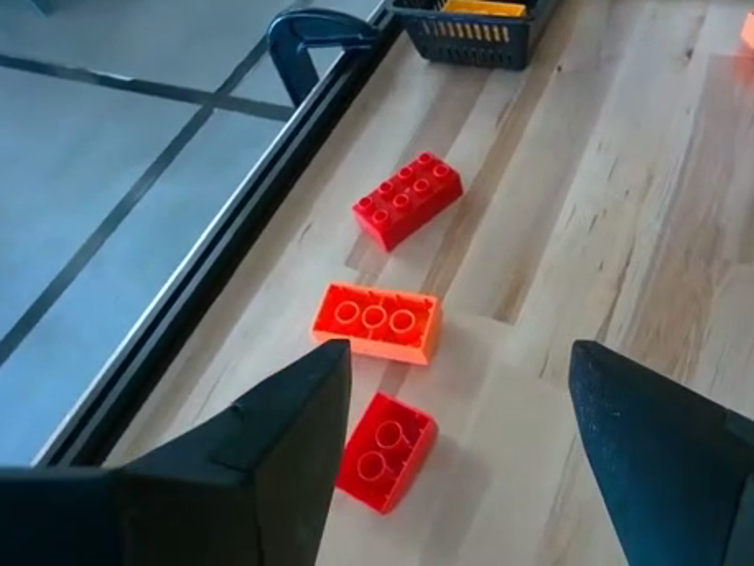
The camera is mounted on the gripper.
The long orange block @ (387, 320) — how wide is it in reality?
3.6 cm
